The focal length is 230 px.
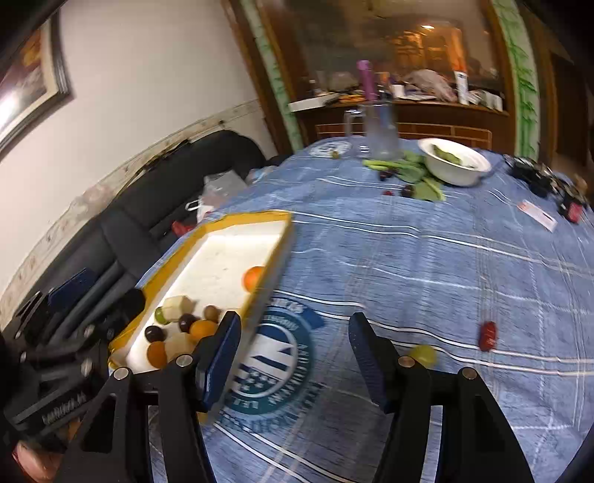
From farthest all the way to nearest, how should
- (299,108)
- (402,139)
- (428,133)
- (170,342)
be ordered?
1. (299,108)
2. (428,133)
3. (402,139)
4. (170,342)

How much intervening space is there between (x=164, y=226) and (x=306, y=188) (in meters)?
0.802

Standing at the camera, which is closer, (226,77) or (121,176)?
(121,176)

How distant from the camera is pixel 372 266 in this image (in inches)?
10.23

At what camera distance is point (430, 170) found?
0.358 meters

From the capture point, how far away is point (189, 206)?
99.5 cm

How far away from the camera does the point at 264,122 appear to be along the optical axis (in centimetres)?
158.2

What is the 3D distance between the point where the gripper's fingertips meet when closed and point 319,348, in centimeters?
9.3

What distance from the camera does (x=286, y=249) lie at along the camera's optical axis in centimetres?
30.1

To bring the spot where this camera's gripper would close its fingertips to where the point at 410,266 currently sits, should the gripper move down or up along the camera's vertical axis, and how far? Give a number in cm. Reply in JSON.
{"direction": "up", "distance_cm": 2.5}

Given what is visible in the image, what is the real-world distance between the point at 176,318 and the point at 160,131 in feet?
4.216

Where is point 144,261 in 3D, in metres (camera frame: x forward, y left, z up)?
(0.849, 0.655, -0.022)

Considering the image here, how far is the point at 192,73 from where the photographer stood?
1.030 metres

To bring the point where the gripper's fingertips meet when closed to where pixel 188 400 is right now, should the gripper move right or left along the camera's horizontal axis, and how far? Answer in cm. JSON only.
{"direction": "left", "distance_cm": 3.3}

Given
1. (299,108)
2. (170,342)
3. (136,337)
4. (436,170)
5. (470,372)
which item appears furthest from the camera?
(299,108)

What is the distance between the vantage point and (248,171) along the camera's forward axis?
1257 millimetres

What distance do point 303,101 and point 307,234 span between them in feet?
3.594

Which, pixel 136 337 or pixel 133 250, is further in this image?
pixel 133 250

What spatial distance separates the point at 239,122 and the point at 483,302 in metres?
1.721

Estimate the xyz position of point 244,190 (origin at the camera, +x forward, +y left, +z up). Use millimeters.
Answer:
(522, 116, 157)

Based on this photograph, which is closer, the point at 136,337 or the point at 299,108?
the point at 136,337

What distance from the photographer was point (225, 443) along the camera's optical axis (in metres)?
0.147

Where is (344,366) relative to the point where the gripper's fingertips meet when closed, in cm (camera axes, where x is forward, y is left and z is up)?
(5.3, -4.4, -6.1)

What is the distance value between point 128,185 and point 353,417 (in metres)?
1.320

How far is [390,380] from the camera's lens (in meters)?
0.063

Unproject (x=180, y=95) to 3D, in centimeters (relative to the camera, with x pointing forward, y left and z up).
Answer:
(103.5, 71.0, 101.3)

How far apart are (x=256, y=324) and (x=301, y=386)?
0.277ft
